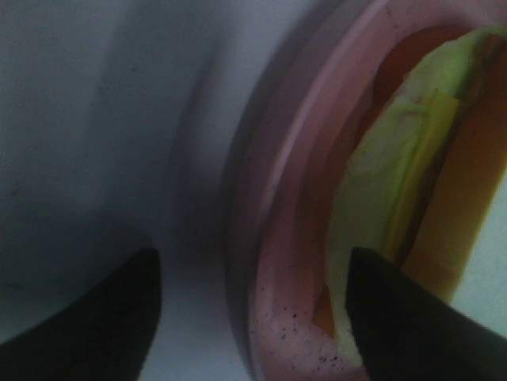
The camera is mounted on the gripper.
The horizontal offset in the image from the tool tip to the round pink plate near x=273, y=239 is 0.8 cm right.
In the gripper's forward direction, the gap from the tips to the round pink plate near x=273, y=239 measures 2.8 cm.
